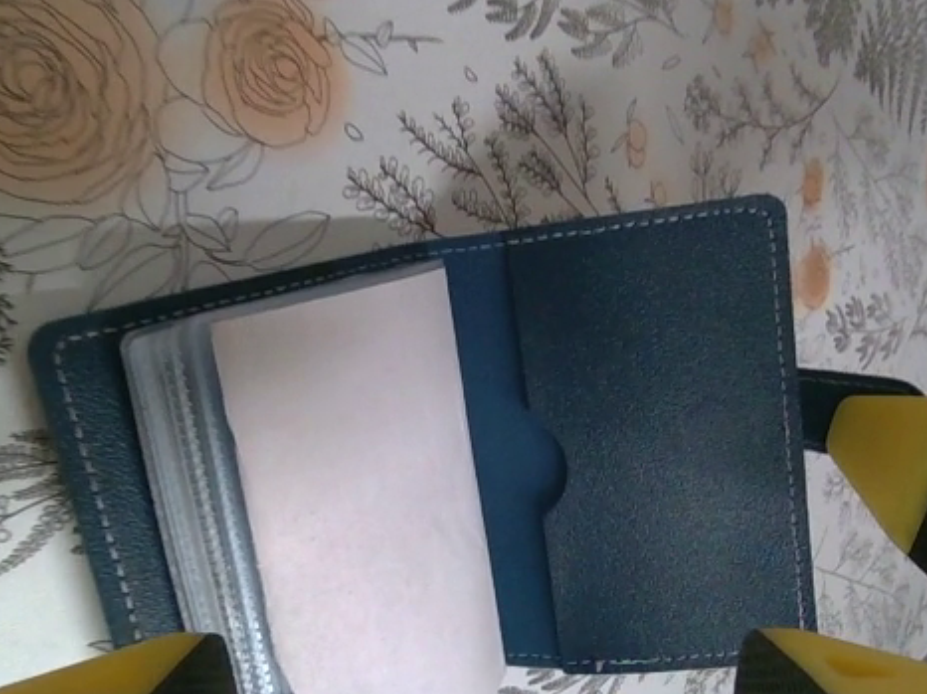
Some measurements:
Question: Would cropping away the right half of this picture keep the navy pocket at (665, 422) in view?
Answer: No.

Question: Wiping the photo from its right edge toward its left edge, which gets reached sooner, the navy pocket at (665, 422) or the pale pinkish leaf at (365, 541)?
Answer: The navy pocket.

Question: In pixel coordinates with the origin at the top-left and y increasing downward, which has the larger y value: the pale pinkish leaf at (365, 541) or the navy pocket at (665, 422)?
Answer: The pale pinkish leaf.

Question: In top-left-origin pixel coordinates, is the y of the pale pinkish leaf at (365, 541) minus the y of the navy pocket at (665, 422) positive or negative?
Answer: Positive.

